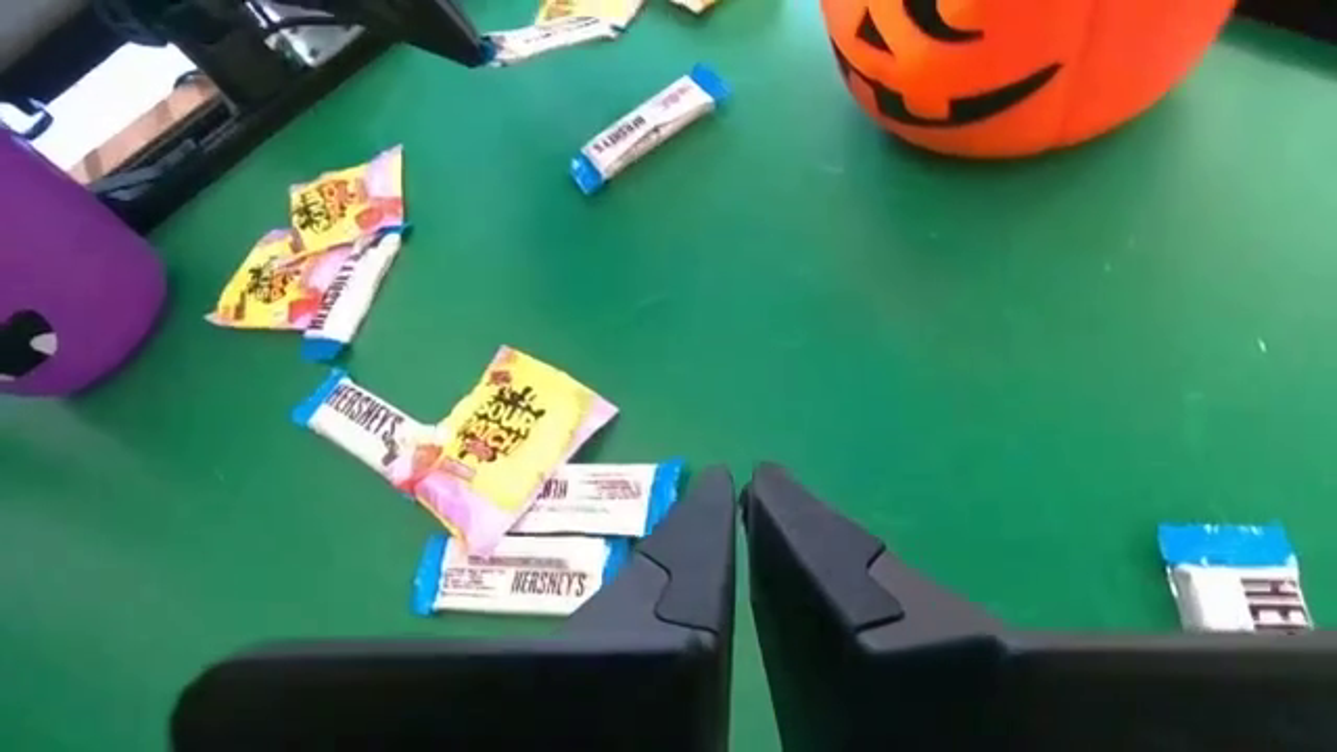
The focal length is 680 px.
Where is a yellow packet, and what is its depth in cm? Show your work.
Pixel: (345, 205)
Opposite edges: (292, 226), (401, 184)
Size in the image = sqrt((401 - 292)^2 + (226 - 184)^2) = 117 px
Real size: about 7.3 cm
Distance from the camera = focal length * real size / size in the image = 680 * 7.3 / 117 = 42.4 cm
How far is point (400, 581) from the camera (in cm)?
28.4
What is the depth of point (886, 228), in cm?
29.7
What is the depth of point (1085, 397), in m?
0.237
